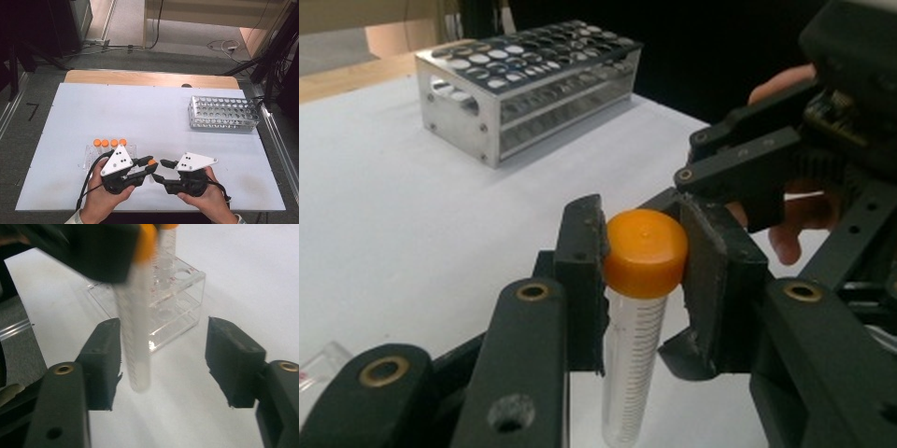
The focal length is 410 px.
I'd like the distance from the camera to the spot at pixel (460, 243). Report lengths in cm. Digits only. 30.3
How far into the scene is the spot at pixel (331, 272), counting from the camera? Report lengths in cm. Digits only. 26.7
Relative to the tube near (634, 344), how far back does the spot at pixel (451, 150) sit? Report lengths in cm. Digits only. 27.8
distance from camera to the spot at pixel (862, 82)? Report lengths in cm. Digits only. 13.5
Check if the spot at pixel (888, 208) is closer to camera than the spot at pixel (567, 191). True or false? True.
